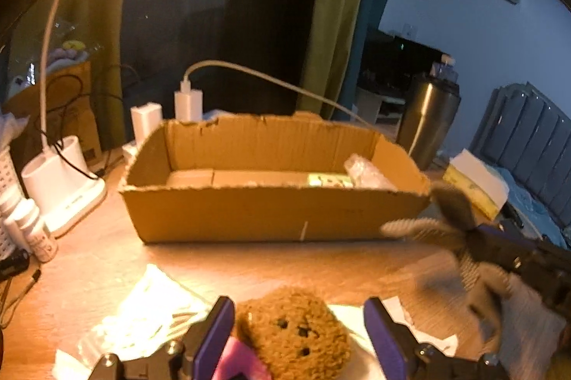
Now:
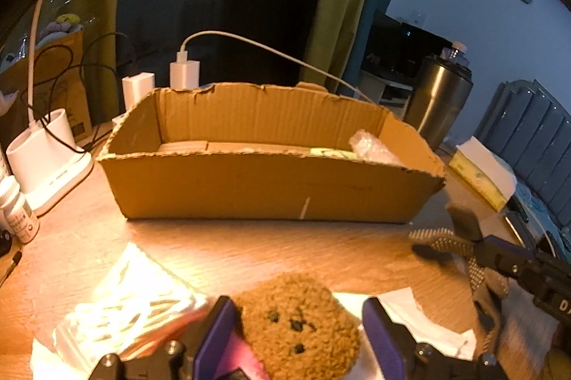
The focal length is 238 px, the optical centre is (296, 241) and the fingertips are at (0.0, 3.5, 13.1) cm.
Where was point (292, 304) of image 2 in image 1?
[299, 313]
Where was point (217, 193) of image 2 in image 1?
[226, 220]
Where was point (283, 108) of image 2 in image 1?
[281, 137]
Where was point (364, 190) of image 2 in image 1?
[356, 212]
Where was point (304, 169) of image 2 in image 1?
[301, 198]
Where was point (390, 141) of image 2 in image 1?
[381, 163]
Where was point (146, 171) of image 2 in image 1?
[162, 202]
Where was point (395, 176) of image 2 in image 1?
[384, 199]
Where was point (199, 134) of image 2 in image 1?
[205, 163]
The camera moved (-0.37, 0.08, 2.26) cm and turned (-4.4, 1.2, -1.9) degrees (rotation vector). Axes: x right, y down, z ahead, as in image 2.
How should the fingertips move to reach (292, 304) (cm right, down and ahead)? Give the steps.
Match in image 1: (299, 313)
Lens distortion: too large to triangulate
Depth ≈ 10.8 cm
Right of the camera = (x − centre x) × depth / focal length = (292 − 296) × 10.8 / 238 = -0.2 cm
Down from the camera = (y − centre y) × depth / focal length = (304 − 241) × 10.8 / 238 = 2.9 cm
Offset = (right, down, depth) − fingertips = (-0.2, 2.9, 10.8) − (0.0, 3.5, 13.1) = (-0.2, -0.6, -2.3) cm
Between the fingers? maybe
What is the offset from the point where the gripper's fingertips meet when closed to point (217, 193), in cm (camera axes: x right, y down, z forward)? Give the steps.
Match in image 1: (226, 220)
Lens distortion: small
With the camera's turn undone = (226, 220) rotated by (4.4, -1.2, 1.9) degrees = (221, 199)
Parallax in y = 199 − 193 = 6 px, too small to triangulate
Depth ≈ 14.9 cm
Right of the camera ≈ -5.2 cm
Down from the camera ≈ -3.2 cm
Offset = (right, down, depth) − fingertips = (-5.2, -3.2, 14.9) − (0.0, 3.5, 13.1) = (-5.2, -6.7, 1.8) cm
Between the fingers? no
